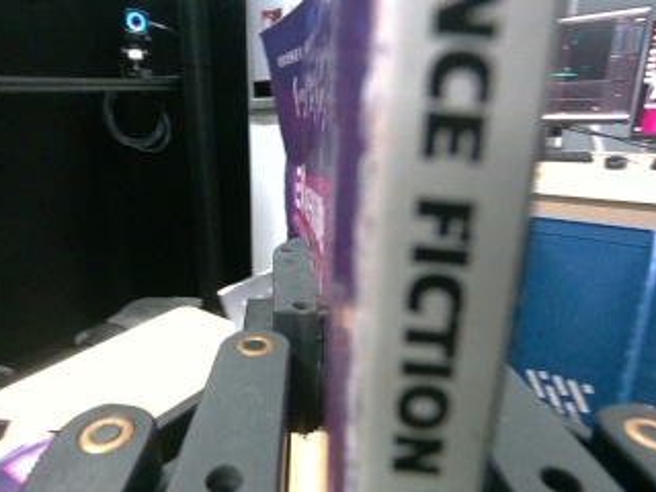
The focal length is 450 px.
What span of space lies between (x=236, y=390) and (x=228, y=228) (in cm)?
180.3

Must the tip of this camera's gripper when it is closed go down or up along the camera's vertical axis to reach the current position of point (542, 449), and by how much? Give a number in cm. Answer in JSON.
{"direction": "down", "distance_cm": 1.8}

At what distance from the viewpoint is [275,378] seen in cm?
6.5

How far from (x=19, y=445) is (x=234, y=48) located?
4.943ft

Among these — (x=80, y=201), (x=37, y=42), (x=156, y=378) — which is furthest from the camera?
(x=80, y=201)

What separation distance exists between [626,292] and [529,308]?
0.069 metres

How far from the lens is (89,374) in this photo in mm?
614

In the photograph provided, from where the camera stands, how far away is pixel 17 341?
1.403 meters

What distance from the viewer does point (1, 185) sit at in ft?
4.118

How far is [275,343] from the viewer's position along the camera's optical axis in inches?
2.89

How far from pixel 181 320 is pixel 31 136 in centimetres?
97.2

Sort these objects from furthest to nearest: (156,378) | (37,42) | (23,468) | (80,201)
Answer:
(80,201) > (37,42) > (156,378) > (23,468)

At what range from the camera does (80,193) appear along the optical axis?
149.5 centimetres

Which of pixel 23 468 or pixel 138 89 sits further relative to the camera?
pixel 138 89

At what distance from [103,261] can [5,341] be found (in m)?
0.426

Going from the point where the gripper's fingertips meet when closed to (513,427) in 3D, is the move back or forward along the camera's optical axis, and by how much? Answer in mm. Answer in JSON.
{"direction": "back", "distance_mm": 53}

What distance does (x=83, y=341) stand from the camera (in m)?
1.641

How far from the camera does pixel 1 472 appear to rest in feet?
1.345

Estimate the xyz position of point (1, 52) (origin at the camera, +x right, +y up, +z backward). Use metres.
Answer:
(-0.924, 0.549, -1.176)

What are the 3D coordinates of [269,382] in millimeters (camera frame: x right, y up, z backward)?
(-9, -20, -64)

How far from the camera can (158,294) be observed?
193.0 centimetres

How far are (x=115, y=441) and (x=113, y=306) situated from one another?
191.6 cm

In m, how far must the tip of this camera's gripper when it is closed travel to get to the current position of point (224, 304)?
0.166

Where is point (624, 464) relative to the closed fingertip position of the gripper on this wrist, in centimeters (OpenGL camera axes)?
(3.7, -2.0, 5.5)

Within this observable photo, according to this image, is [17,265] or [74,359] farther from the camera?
[17,265]

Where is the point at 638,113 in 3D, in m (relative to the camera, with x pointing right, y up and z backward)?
(1.029, 0.440, -1.565)

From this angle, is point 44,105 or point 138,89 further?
point 138,89
